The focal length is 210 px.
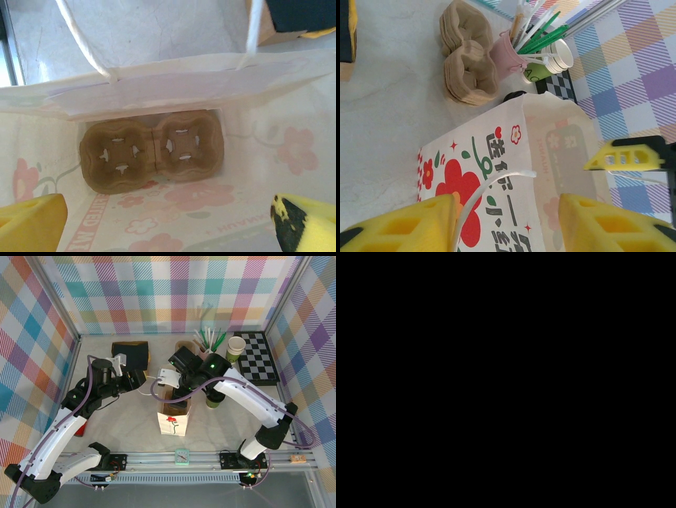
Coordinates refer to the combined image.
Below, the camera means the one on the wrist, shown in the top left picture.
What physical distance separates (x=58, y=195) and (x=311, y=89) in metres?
0.17

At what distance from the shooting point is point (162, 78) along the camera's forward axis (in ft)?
0.34

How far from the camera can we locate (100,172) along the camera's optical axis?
0.32 m

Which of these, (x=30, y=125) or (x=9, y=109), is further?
(x=30, y=125)

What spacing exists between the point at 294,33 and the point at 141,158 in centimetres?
33.3

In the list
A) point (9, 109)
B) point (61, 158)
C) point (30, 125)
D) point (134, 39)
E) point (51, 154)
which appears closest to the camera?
point (9, 109)

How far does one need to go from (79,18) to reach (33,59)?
0.10 meters

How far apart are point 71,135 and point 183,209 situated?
0.17 m

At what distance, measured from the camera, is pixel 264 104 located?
0.21 meters

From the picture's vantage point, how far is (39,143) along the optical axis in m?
0.17

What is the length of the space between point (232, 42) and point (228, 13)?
0.178 feet

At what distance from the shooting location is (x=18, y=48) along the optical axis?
0.32 metres

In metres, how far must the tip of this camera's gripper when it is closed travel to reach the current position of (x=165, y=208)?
0.16

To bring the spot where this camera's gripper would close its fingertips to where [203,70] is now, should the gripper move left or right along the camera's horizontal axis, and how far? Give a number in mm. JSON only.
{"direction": "right", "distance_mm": 17}

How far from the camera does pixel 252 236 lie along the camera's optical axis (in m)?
0.16

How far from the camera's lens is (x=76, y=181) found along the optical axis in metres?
0.27

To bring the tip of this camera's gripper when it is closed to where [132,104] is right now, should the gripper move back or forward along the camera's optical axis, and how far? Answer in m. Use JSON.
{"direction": "forward", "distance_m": 0.049}

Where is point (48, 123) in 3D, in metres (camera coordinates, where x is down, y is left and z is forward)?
(-0.003, 0.111, 0.193)

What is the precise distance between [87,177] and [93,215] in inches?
2.70

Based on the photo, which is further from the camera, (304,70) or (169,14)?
(169,14)

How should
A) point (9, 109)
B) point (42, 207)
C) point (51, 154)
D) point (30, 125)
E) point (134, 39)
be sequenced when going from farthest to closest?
point (134, 39)
point (51, 154)
point (30, 125)
point (9, 109)
point (42, 207)

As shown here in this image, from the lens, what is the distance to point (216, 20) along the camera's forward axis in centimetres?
37.1

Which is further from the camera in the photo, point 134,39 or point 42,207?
point 134,39

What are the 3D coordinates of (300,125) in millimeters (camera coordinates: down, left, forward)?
(-1, -109, 165)

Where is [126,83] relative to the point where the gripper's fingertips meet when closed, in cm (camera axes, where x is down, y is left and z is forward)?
(-5.7, 2.1, 0.9)

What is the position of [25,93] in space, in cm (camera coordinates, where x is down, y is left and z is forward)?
(-1.5, 6.2, 9.1)

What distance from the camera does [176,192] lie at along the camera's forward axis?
11.11 inches
